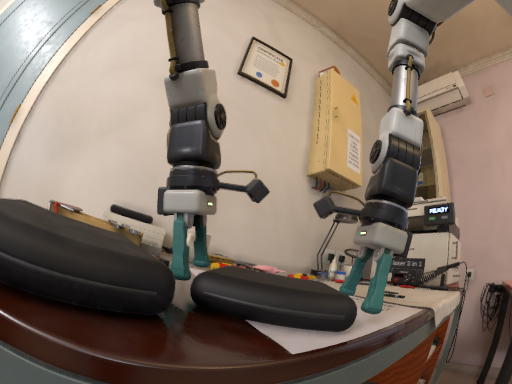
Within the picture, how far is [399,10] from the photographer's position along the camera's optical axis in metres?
0.220

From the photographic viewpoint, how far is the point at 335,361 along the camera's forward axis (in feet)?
0.419

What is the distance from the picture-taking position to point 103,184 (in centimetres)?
64.6

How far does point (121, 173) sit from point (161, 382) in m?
0.777

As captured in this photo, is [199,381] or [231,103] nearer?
[199,381]

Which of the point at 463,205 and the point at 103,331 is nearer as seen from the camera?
the point at 103,331

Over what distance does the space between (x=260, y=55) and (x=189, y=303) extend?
127.3 centimetres

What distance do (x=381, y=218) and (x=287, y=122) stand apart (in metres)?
0.962

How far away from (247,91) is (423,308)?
1.089m

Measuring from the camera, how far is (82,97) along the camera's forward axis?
0.619 metres

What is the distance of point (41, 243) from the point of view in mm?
78

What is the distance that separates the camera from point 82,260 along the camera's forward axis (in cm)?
9.6

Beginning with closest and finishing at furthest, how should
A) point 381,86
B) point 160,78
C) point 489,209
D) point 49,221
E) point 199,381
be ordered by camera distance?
point 199,381 → point 49,221 → point 160,78 → point 489,209 → point 381,86

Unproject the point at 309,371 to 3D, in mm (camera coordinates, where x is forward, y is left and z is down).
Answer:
(115, -39, 131)

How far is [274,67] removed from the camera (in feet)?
3.647

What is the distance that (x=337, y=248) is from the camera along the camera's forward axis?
114.4 centimetres

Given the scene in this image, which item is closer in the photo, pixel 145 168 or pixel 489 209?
pixel 145 168

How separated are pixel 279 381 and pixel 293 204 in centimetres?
94.6

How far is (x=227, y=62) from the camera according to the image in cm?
97.3

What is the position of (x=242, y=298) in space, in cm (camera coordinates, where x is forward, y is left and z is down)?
(17.6, 1.2, 9.5)

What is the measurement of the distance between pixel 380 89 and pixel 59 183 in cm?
265.3

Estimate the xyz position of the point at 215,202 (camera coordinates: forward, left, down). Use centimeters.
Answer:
(29.0, 5.5, 1.4)

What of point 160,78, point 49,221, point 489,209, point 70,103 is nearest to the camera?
point 49,221
